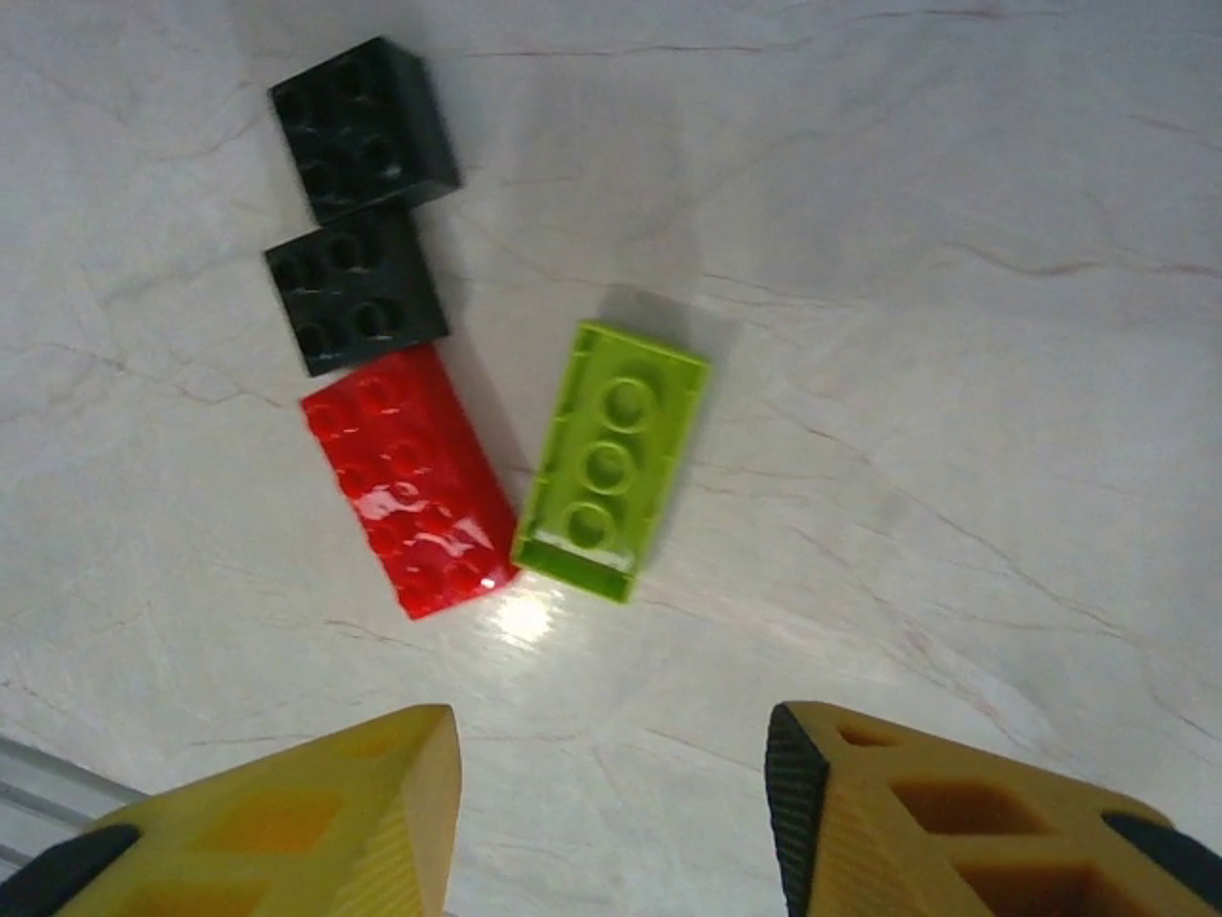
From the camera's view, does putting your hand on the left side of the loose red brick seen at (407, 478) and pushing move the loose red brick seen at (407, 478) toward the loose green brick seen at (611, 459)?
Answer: Yes.
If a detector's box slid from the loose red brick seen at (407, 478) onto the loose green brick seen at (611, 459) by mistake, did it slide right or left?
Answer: Right.
